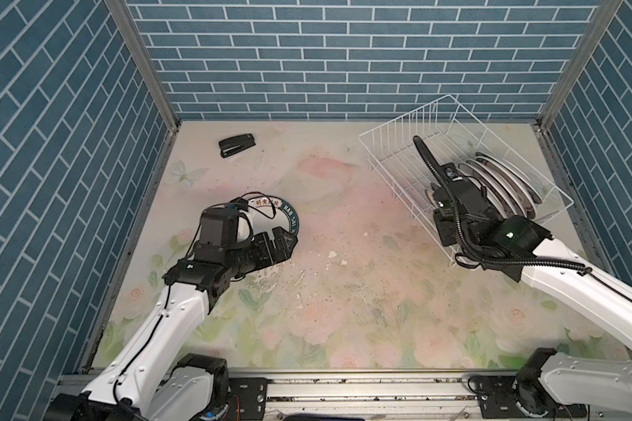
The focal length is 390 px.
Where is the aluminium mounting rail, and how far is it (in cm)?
(353, 416), 74.5 cm
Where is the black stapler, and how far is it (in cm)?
(228, 146), 113.0 cm
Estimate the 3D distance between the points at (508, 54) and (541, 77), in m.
0.144
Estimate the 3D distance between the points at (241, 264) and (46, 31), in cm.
57.8
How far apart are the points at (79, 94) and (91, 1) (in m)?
0.223
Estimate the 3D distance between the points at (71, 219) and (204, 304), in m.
0.444
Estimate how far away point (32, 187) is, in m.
0.705
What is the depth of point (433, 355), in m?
0.809
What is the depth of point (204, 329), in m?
0.841
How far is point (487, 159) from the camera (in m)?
0.933
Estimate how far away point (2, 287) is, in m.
0.640
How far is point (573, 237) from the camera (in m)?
0.995
